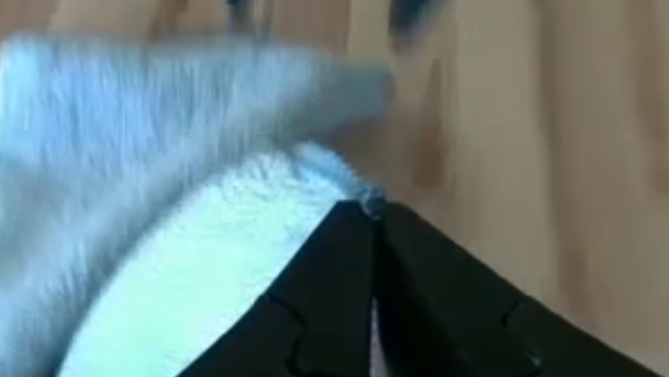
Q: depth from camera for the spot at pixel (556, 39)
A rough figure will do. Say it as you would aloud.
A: thirty-five centimetres
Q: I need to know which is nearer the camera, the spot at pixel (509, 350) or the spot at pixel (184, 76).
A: the spot at pixel (509, 350)
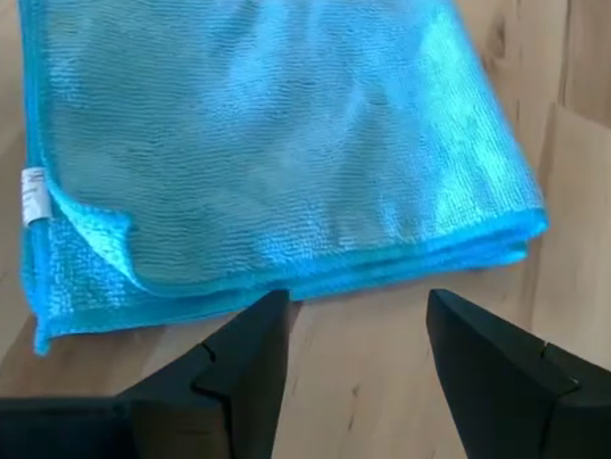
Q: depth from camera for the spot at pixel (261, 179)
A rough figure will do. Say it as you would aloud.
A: seventeen centimetres
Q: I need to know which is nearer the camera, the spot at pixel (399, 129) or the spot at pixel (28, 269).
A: the spot at pixel (28, 269)
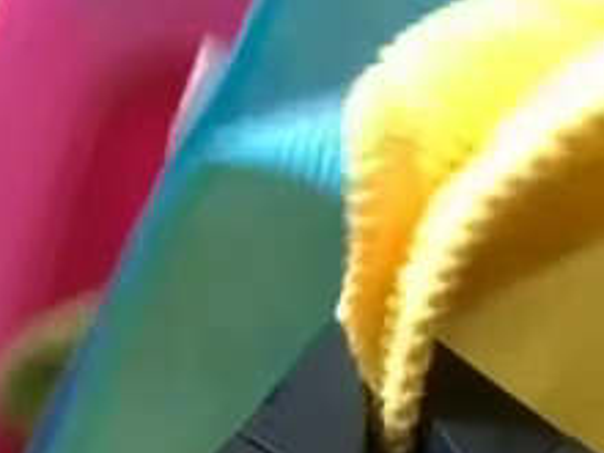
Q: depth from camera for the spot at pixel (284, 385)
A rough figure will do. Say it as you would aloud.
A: nine centimetres
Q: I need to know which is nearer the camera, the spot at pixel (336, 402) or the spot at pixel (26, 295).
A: the spot at pixel (336, 402)
